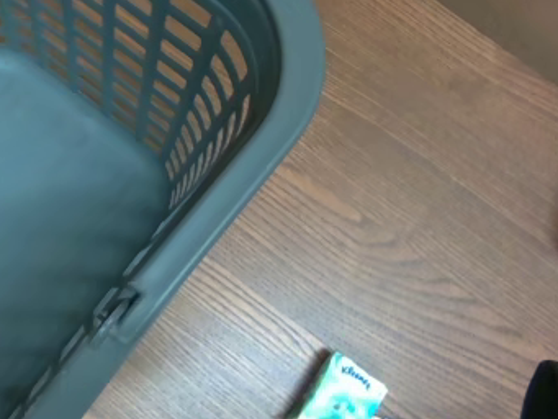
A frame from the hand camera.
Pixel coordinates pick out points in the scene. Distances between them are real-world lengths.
d(the point at [36, 265], the point at [352, 233]) = 28.9 cm
the point at [475, 408] z-depth = 51.6 cm
the point at [480, 369] compared to the point at [36, 265], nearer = the point at [36, 265]
sensor-to-point at [486, 334] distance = 53.5 cm
depth of the point at [352, 233] = 52.3 cm
sensor-to-point at [166, 339] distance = 45.5 cm
depth to the point at [373, 315] = 51.0 cm
